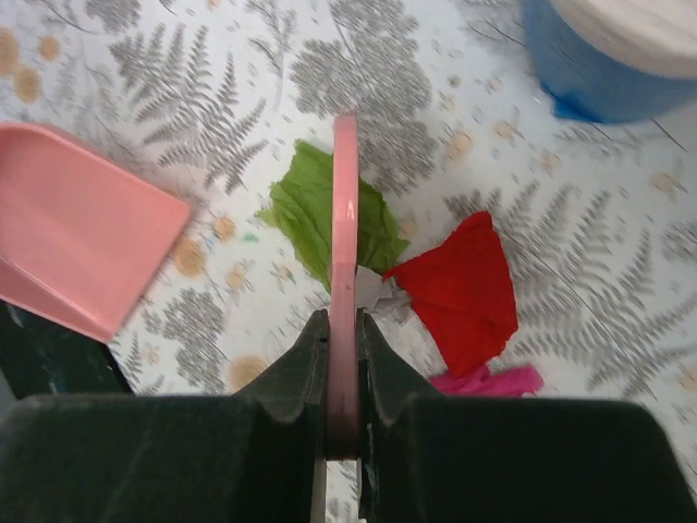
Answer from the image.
What distance is the point at (497,94) from the camera at? No need to be exact. Tell me briefly.

249 mm from the camera.

Does the camera see the point at (100,116) from a shorter distance than the point at (133,413)? Return a boolean.

False

Give me the range from the camera to the point at (155,251). No need to be exact. Answer in a sentence.

It's 323 mm away.

Identify whichever of the point at (212,198) and the point at (582,252) lies farther from the camera. Answer in a sentence.

The point at (212,198) is further away.

how far between the point at (100,116) and the point at (155,251)
No need to be exact. Tell me briefly.

Roughly 123 mm.

Can you tell how far the point at (53,284) is from the camera? No need to be exact. Tell me briefly.

Roughly 327 mm.

